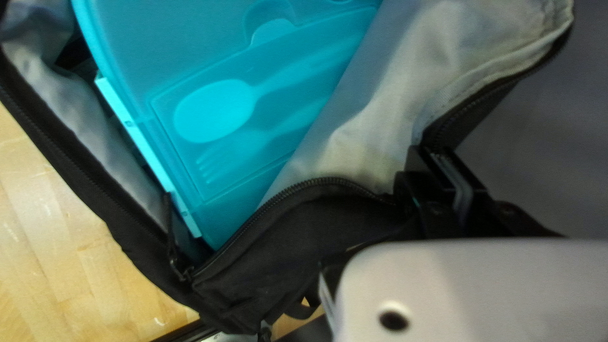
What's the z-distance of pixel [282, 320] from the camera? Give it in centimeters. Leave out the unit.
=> 54.8
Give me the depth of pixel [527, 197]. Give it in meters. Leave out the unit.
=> 0.527
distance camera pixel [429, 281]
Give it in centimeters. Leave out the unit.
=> 7.7
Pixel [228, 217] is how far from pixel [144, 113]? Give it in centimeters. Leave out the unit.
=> 9.8
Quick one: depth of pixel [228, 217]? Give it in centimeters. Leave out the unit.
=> 24.6
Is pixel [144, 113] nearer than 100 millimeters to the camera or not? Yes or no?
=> No
